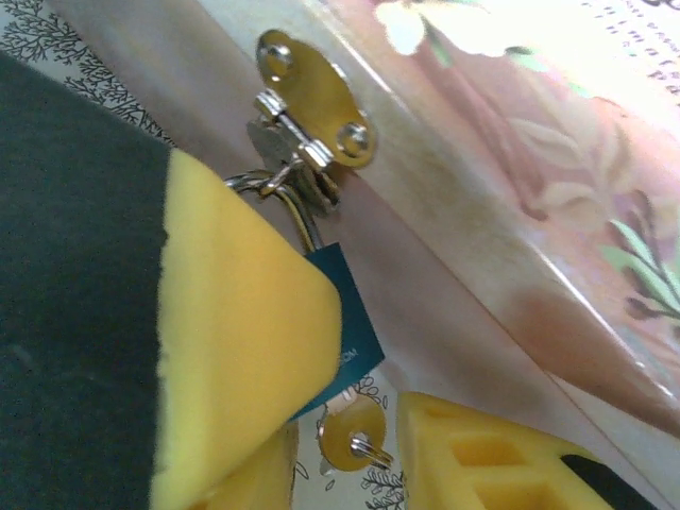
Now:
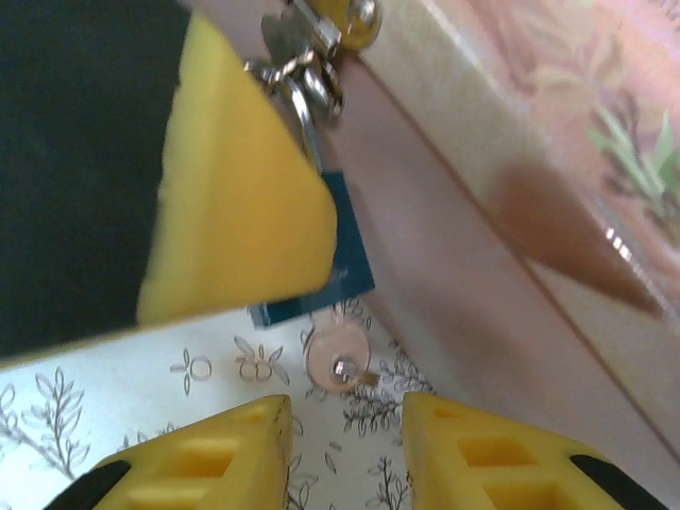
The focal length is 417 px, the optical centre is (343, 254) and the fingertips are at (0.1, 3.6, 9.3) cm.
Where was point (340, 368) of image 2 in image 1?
[356, 444]
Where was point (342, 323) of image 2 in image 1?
[354, 399]
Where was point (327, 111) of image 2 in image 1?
[324, 207]
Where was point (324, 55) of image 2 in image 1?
[318, 170]
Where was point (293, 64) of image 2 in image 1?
[286, 170]
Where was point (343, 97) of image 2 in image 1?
[339, 197]
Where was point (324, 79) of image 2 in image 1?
[319, 185]
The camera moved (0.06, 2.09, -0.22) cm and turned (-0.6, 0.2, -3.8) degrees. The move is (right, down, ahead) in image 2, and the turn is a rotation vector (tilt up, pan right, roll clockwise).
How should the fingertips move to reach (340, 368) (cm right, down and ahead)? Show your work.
In image 1: (356, 444)
Lens distortion: small
With the camera's turn undone = (356, 444) rotated by (0.6, -0.2, 3.8) degrees = (342, 439)
Shift in y = 439 - 368 = 71 px
Pixels from centre = 439 - 254 = 185 px
Depth = (focal length * move down - pixels from centre * move ahead) / shift = (417 * 2.09 - 185 * (-0.22)) / 71 = (871.53 - (-40.7)) / 71 = 912.23 / 71 = 12.8 cm
Right of the camera = (x - centre x) * depth / focal length = (340 - 343) * 12.8 / 417 = -0.1 cm
Down from the camera = (y - centre y) * depth / focal length = (368 - 254) * 12.8 / 417 = 3.5 cm
From the fingertips = (right, down, depth) - fingertips = (-0.1, 3.5, 12.8) - (0.1, 3.6, 9.3) = (-0.2, -0.1, 3.5) cm
Between the fingers? no
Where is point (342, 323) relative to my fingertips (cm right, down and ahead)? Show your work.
In image 1: (354, 399)
Lens distortion: small
With the camera's turn undone = (354, 399) rotated by (0.6, -0.2, 3.8) degrees = (343, 394)
Shift in y = 394 - 323 = 71 px
Pixels from centre = 394 - 254 = 140 px
Depth = (focal length * move down - pixels from centre * move ahead) / shift = (417 * 2.09 - 140 * (-0.22)) / 71 = (871.53 - (-30.8)) / 71 = 902.33 / 71 = 12.7 cm
Right of the camera = (x - centre x) * depth / focal length = (342 - 343) * 12.7 / 417 = 0.0 cm
Down from the camera = (y - centre y) * depth / focal length = (323 - 254) * 12.7 / 417 = 2.1 cm
From the fingertips = (right, down, depth) - fingertips = (0.0, 2.1, 12.7) - (0.1, 3.6, 9.3) = (-0.1, -1.5, 3.4) cm
Between the fingers? no
